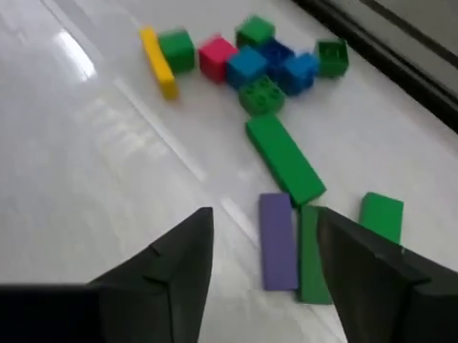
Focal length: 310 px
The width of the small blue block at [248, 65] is four centimetres.
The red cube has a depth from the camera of thirty centimetres.
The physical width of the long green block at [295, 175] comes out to three centimetres.
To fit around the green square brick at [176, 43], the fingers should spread three centimetres.
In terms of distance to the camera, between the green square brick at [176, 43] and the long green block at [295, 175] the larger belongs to the green square brick.
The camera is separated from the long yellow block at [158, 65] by thirty centimetres.
